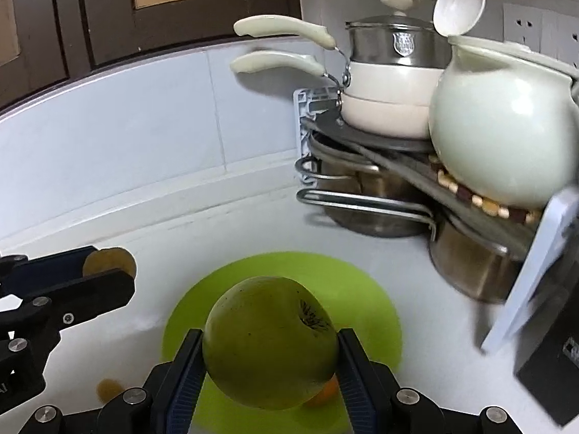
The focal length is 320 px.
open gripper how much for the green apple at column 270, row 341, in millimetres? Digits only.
44
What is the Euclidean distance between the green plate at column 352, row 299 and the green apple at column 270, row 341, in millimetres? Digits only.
234
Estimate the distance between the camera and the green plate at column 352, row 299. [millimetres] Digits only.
308
